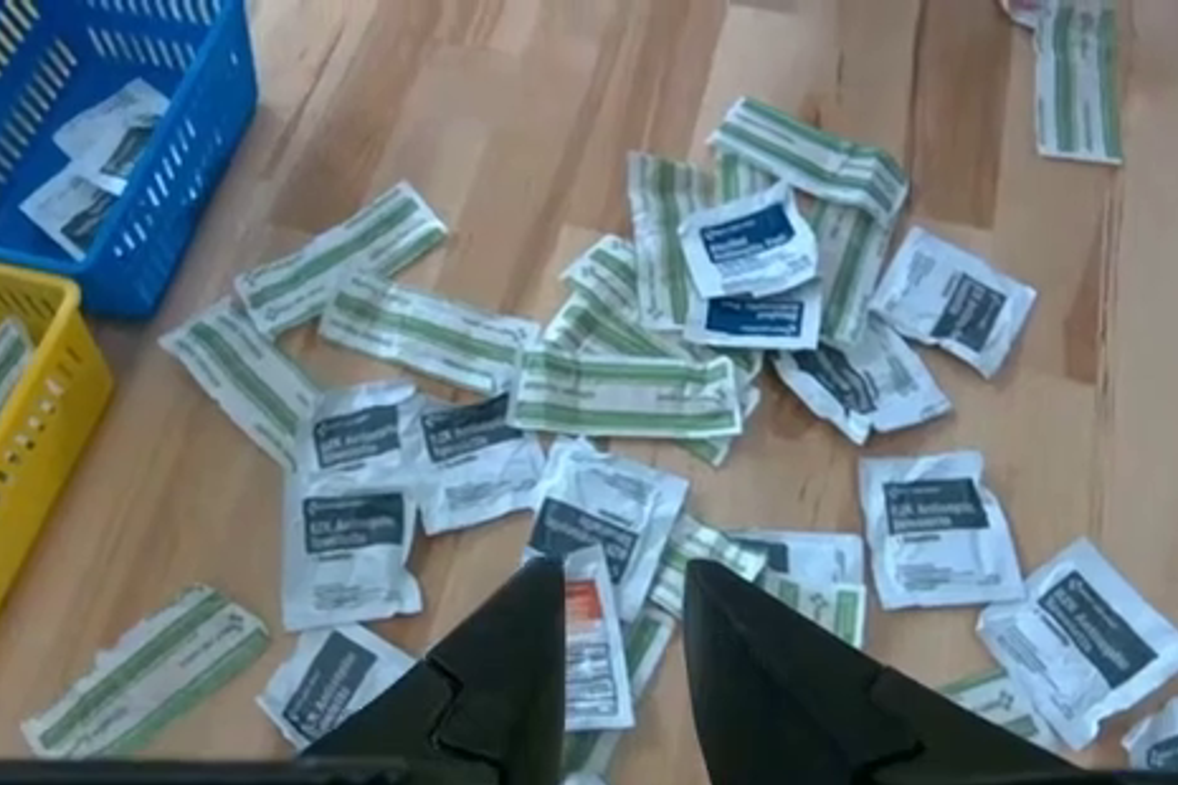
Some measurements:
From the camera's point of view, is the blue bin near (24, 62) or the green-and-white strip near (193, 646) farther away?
blue bin

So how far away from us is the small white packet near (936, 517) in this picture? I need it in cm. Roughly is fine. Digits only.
30

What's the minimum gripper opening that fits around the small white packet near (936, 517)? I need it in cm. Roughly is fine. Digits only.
5

